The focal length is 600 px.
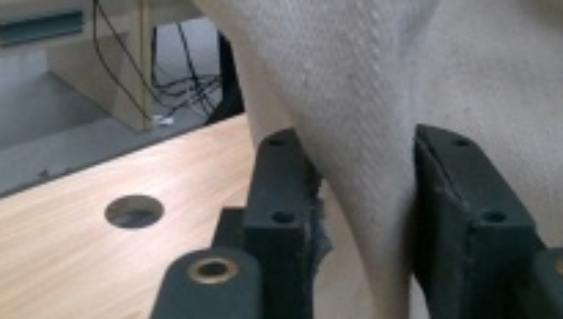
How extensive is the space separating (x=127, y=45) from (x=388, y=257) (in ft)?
5.69

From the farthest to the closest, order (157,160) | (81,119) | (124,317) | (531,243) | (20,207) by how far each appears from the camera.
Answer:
(81,119) → (157,160) → (20,207) → (124,317) → (531,243)

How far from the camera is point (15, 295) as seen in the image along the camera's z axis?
0.43m

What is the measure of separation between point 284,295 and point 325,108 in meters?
0.03

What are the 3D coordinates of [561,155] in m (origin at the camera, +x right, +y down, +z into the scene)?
(0.078, -0.001, 0.163)

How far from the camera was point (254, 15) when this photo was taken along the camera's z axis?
9.0 cm

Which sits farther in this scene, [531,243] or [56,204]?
[56,204]

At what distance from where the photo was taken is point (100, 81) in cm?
193.1

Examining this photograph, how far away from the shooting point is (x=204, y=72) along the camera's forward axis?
83.66 inches

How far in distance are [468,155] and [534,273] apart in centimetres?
2.7

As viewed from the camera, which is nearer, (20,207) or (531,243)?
(531,243)

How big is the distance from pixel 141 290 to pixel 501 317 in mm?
392

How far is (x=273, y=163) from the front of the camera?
9.5 cm

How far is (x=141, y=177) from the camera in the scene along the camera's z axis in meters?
0.56

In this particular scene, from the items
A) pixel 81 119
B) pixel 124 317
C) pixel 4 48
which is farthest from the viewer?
pixel 81 119

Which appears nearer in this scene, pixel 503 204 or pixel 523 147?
pixel 503 204

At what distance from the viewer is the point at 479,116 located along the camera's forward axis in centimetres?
16.5

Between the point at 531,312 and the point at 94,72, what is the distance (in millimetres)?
1988

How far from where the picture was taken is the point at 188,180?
22.36 inches

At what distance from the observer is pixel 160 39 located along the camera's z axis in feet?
6.55

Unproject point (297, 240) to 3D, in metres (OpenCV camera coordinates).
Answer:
(0.002, 0.010, 0.077)

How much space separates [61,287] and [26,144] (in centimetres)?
144.6

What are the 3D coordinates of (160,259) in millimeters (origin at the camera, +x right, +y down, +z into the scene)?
(-93, 78, 470)
